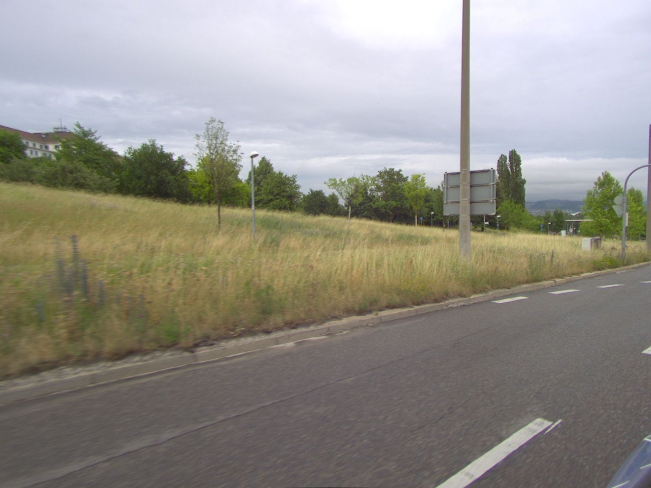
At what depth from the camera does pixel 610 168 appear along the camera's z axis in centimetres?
4124

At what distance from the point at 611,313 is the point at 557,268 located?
7184mm

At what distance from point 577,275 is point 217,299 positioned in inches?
561

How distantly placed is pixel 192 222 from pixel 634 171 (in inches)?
1034

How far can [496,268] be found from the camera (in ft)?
37.7

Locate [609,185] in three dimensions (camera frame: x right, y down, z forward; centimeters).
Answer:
(2976, -590, 4169)

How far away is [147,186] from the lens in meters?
51.7

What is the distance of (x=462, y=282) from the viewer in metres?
10.8

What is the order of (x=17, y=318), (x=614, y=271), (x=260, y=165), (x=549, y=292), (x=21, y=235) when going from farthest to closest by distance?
(x=260, y=165), (x=614, y=271), (x=21, y=235), (x=549, y=292), (x=17, y=318)

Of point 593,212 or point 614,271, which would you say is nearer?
point 614,271

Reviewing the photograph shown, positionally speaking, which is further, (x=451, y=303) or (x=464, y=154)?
(x=464, y=154)

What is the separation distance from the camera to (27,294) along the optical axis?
18.0 ft

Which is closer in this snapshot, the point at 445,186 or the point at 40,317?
the point at 40,317

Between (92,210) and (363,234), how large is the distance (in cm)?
1486

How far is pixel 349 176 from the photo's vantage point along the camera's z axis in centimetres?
3000

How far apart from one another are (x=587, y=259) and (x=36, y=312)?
20.4 metres

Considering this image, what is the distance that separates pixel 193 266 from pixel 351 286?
10.5ft

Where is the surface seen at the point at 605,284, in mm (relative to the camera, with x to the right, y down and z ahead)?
(9421, 1305, 13419)

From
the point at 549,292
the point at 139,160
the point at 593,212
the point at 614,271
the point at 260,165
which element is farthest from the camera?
the point at 260,165

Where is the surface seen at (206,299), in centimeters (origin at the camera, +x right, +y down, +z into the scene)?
(-205, 91, 700)

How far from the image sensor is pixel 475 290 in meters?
10.3

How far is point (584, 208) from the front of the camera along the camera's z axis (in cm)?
4283

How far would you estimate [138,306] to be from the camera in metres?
5.36
